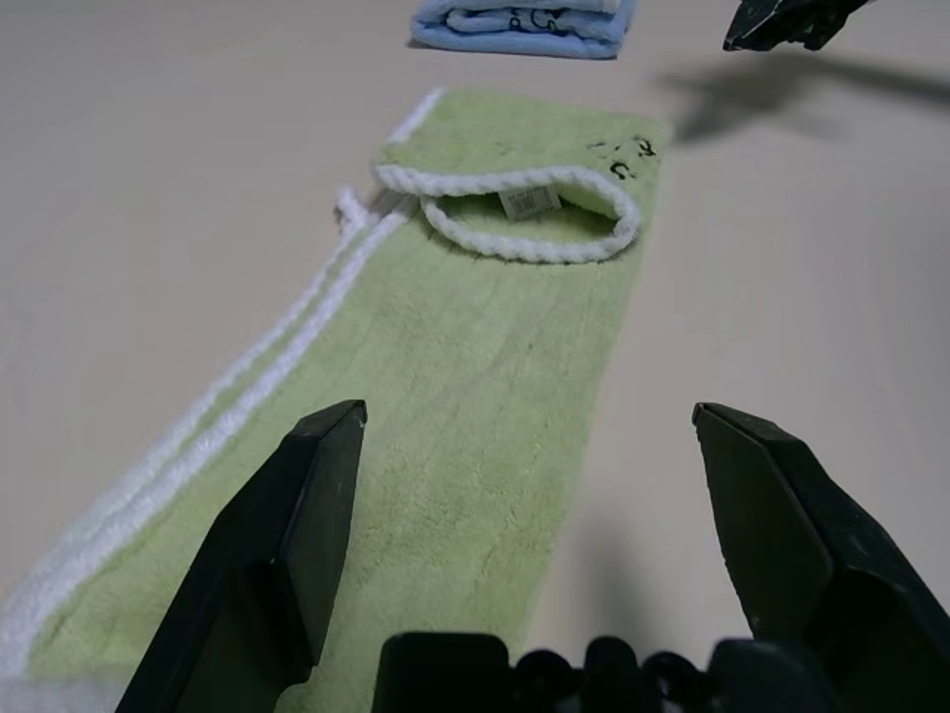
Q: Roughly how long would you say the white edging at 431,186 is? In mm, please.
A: 93
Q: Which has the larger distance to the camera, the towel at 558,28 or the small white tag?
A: towel
